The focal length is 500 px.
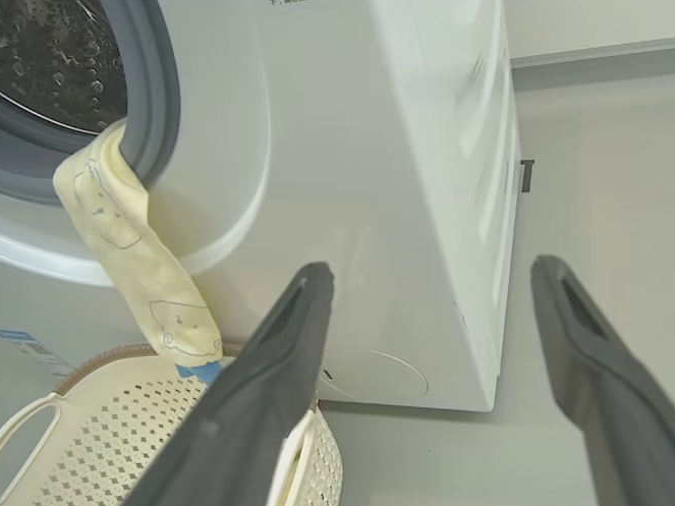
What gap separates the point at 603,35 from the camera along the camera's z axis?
26.88 inches

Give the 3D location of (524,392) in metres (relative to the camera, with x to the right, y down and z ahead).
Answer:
(0.188, 0.142, 0.497)

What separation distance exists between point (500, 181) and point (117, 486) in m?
0.51

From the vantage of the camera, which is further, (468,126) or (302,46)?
(468,126)

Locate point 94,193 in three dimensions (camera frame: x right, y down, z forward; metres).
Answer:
(-0.176, -0.045, 0.403)

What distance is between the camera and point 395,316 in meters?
0.39

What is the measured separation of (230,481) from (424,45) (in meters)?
0.26

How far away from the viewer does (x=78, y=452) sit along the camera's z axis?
55.9cm

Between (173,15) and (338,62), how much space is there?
10.1 cm

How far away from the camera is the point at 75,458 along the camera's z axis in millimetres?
556

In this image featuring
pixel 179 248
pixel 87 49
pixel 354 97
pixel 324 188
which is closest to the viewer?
pixel 354 97

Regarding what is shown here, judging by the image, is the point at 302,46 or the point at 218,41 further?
the point at 218,41

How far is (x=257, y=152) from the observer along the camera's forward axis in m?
0.32

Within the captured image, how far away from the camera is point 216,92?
310mm

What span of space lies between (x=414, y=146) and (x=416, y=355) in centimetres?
21.6

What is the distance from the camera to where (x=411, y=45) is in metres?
0.26

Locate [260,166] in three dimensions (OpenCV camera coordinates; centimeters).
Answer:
(-4.7, -5.4, 32.2)

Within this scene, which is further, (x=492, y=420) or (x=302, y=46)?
(x=492, y=420)

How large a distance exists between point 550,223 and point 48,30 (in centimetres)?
60.3

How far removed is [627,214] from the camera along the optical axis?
586 mm

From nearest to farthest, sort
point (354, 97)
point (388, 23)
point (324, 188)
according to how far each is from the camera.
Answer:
point (388, 23)
point (354, 97)
point (324, 188)

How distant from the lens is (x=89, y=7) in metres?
0.56

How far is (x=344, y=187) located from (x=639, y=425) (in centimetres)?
24.9
